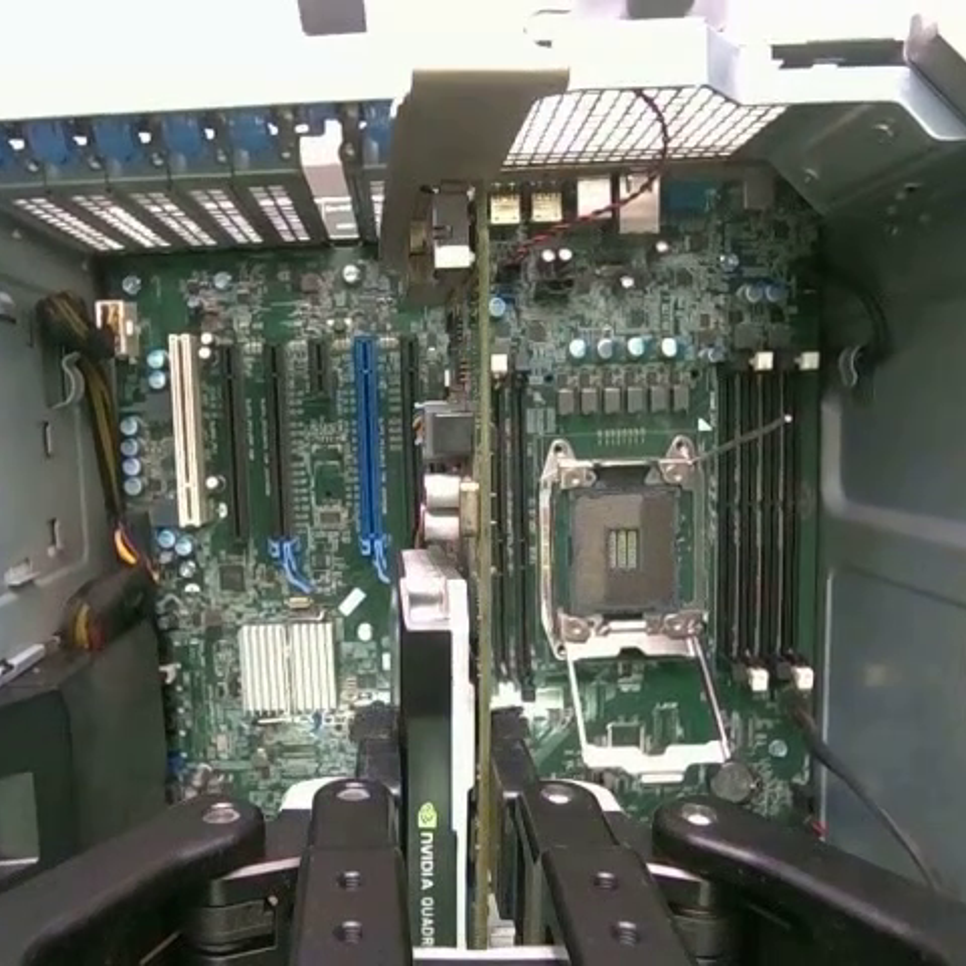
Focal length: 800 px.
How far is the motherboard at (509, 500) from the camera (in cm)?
37.3
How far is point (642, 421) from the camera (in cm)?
36.4
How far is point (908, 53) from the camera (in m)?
0.219
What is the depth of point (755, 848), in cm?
9.2
